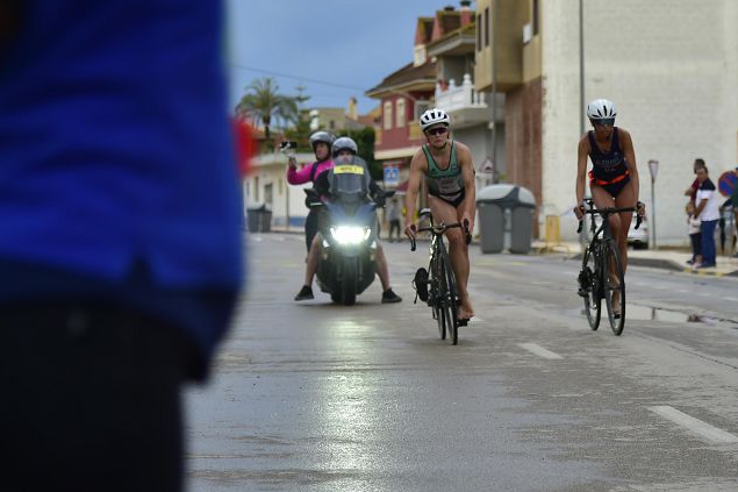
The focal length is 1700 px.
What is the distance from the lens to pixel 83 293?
1880 mm

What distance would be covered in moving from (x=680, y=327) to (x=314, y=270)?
5.65 m

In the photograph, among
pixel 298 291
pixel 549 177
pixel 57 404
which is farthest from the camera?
pixel 549 177

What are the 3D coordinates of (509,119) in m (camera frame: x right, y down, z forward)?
(5.33, -4.81, 64.25)

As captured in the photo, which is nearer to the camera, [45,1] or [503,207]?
[45,1]

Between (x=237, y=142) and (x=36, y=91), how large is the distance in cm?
32

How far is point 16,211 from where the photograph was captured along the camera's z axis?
1.91m

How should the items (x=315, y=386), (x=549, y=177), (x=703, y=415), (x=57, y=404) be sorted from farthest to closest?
(x=549, y=177) → (x=315, y=386) → (x=703, y=415) → (x=57, y=404)

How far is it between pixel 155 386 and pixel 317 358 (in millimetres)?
11024

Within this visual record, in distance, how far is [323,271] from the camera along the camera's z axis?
63.6 feet

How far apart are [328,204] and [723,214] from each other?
20.3m

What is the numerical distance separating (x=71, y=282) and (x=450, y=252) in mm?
12151

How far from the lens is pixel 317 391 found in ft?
35.1

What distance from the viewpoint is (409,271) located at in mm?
29027

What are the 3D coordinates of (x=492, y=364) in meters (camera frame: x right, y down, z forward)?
(0.89, 0.85, 12.21)

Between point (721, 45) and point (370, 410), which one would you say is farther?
point (721, 45)

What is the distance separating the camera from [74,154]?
192cm

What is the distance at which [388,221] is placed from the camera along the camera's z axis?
7098cm

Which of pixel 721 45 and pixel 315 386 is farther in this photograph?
pixel 721 45

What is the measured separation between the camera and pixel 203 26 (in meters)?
2.02

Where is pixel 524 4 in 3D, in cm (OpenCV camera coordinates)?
(560, -870, 6086)

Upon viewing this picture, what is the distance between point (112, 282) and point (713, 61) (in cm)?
5364

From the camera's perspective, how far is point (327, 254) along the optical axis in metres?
19.2
